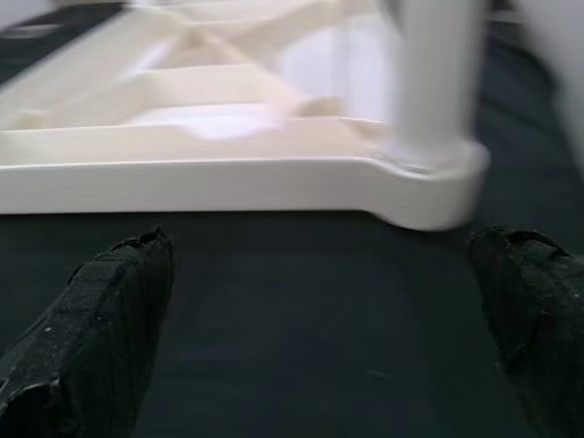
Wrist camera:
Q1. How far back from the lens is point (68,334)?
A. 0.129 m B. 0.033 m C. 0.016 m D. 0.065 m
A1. D

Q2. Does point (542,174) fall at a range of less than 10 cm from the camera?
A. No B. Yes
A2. A

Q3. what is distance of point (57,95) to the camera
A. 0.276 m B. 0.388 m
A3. B

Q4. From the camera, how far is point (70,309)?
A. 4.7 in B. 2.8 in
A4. B

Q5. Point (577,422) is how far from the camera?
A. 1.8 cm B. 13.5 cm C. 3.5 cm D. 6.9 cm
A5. D

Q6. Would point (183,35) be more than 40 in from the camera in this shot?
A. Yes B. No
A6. B

